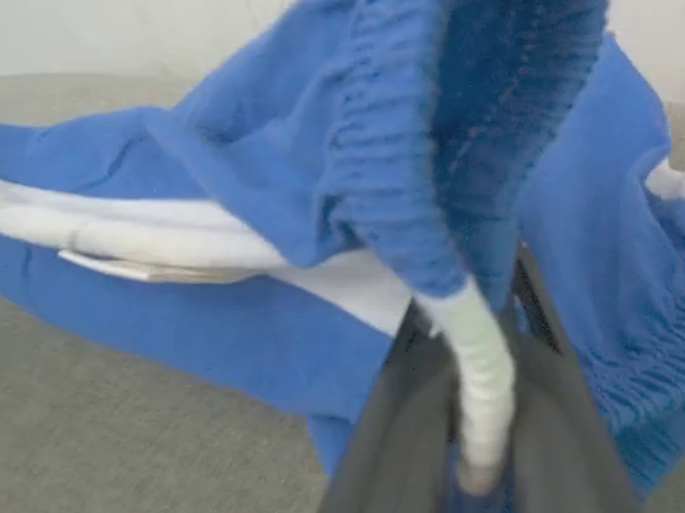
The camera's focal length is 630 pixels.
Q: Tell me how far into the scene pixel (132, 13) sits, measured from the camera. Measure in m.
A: Approximately 0.612m.
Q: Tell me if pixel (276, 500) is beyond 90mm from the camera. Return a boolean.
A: True
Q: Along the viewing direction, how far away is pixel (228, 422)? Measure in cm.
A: Approximately 21.2cm.
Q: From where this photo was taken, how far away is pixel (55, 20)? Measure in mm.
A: Approximately 675mm.
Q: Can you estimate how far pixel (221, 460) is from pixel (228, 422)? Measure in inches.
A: Approximately 0.5in.
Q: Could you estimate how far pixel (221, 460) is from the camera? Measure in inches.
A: Approximately 8.0in.
